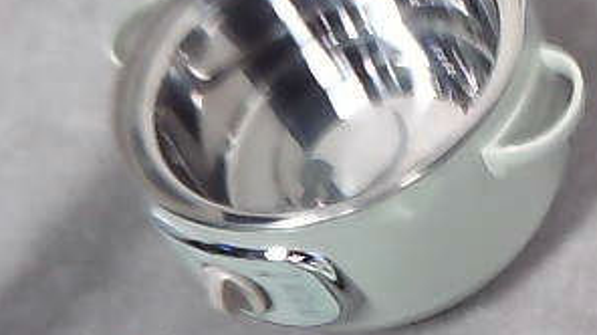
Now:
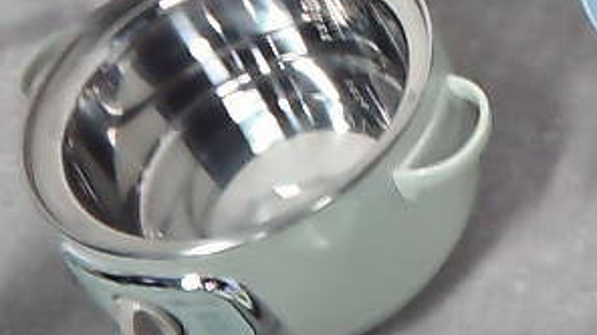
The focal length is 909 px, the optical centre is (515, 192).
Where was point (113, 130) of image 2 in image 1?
[200, 94]
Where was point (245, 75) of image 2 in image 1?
[332, 39]
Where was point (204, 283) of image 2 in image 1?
[290, 256]
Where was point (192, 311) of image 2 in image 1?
[278, 283]
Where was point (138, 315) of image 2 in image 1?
[225, 284]
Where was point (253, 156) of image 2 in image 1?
[338, 121]
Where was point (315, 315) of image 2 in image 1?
[399, 290]
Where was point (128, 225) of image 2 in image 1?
[215, 193]
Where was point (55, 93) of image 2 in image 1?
[146, 59]
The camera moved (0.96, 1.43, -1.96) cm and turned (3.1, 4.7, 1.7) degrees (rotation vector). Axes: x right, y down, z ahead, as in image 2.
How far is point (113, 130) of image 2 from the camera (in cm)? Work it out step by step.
In image 1: (200, 94)
Lens distortion: small
Corrected for the turn = (200, 94) rotated by (-3.1, -4.7, -1.7) degrees = (113, 152)
Disparity in y = 152 - 130 = 22 px
Pixels from centre = 152 - 192 = -40 px
Depth = (focal length * move down - pixels from centre * move ahead) / disparity = (909 * 1.43 - (-40) * (-1.96)) / 22 = (1299.87 - 78.4) / 22 = 1221.47 / 22 = 55.5 cm
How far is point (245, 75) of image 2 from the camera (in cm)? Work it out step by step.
In image 1: (332, 39)
Lens distortion: small
Corrected for the turn = (332, 39) rotated by (-3.1, -4.7, -1.7) degrees = (251, 93)
Disparity in y = 93 - 75 = 18 px
Pixels from centre = 93 - 192 = -99 px
Depth = (focal length * move down - pixels from centre * move ahead) / disparity = (909 * 1.43 - (-99) * (-1.96)) / 18 = (1299.87 - 194.04) / 18 = 1105.83 / 18 = 61.4 cm
